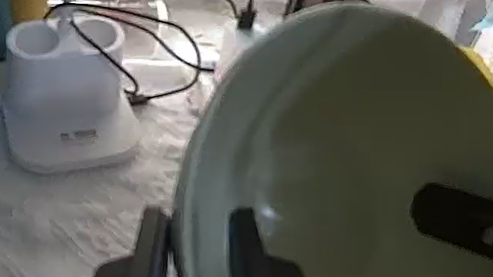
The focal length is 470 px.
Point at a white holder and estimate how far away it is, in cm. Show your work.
Location: (68, 114)
Opposite edges: (55, 22), (78, 169)
Span in the image = √((78 − 55)² + (169 − 22)²) = 149 px
Physical span ≈ 11.1 cm
Depth = focal length × physical span ÷ span in the image = 470 × 11.1 ÷ 149 = 35.0 cm
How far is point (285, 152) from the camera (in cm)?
16.0
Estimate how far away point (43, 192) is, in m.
0.312
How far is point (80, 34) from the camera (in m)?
0.332
